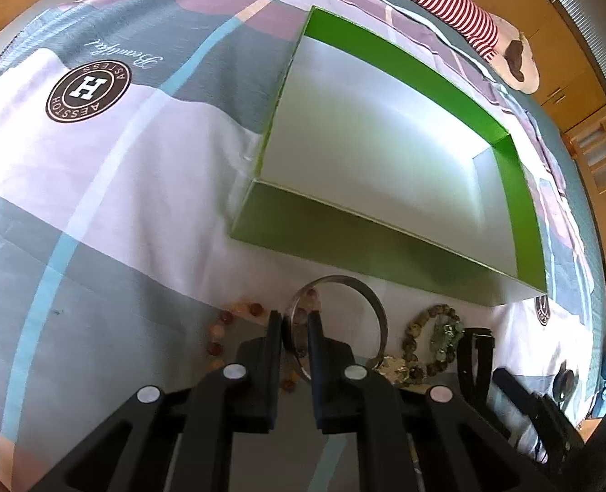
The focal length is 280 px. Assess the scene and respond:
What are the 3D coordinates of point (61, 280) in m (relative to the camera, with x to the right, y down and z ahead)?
(-0.143, 0.021, 0.119)

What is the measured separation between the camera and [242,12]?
247mm

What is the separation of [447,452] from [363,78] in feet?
0.978

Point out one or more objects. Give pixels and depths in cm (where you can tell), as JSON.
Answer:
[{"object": "round brown logo", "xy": [88, 89], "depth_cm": 15.4}, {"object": "silver bangle", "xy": [373, 298]}, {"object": "red bead bracelet", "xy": [220, 323]}, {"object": "plaid bedspread", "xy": [88, 196], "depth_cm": 13.9}, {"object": "black band", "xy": [475, 350]}, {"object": "open green box", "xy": [384, 241], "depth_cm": 13.8}]

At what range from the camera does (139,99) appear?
6.68 inches

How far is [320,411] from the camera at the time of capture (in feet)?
0.223

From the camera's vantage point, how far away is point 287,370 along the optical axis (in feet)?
0.512

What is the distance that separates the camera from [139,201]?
15.2cm

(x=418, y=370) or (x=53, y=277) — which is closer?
(x=53, y=277)

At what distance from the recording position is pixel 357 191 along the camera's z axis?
21.7 cm

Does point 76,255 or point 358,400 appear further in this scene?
point 76,255

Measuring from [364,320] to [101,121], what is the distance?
0.798 ft

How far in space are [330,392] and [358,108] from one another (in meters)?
0.258

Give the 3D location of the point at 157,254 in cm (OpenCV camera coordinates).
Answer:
(-8.5, 0.5, 14.8)

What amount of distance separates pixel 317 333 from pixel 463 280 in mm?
134

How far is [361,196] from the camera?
0.217 meters

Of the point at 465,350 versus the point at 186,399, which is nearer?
the point at 186,399

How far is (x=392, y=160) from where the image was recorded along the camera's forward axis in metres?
0.246
